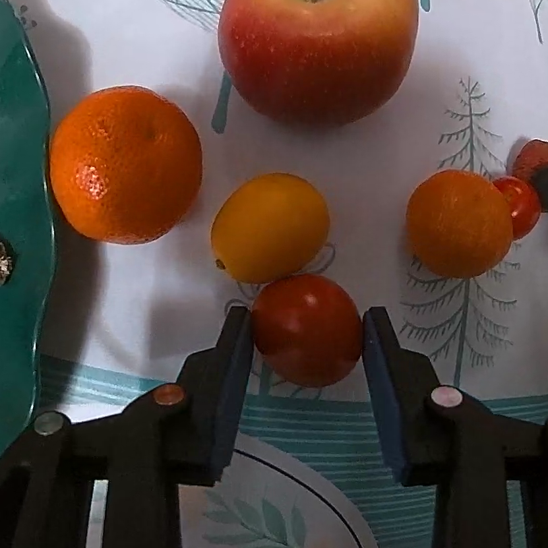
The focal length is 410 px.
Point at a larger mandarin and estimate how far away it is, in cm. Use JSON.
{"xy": [126, 165], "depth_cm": 9.4}
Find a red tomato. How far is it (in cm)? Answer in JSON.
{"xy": [307, 332], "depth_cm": 11.0}
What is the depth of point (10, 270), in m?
0.098
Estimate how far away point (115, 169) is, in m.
0.092
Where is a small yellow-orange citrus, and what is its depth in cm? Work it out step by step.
Position in the image: (269, 227)
Opposite edges: (211, 246), (328, 207)
Span in the image = √((328 - 211)² + (246 - 207)²) = 123 px
Actual span ≈ 3.6 cm
Depth = focal length × actual span / span in the image = 410 × 3.6 / 123 = 12.0 cm
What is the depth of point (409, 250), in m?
0.153
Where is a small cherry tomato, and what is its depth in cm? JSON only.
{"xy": [519, 206], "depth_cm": 14.5}
